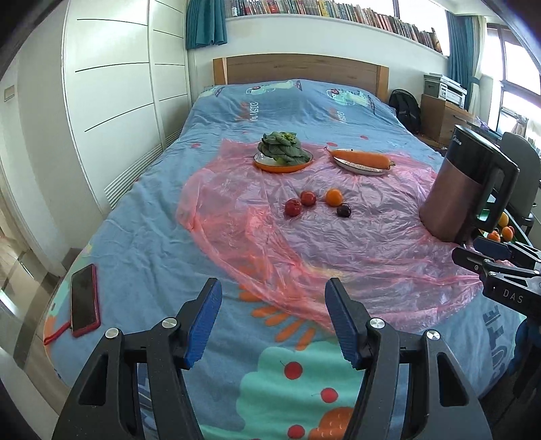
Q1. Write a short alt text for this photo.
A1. Toy-like fruit and vegetables are laid out on a pink plastic sheet on a bed, with black gripper fingers in the foreground.

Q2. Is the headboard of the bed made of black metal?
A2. No, the headboard is brown and looks like wood.

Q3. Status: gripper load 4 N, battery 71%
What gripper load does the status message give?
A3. 4 N

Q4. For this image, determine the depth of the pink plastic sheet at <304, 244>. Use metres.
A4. Maybe 0.339 m.

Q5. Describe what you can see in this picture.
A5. A bed with a blue patterned cover has a pink see-through sheet on it holding small round fruit and two plates with a leafy green item and a carrot-like item, with white wardrobe doors to the left and a row of books above the headboard.

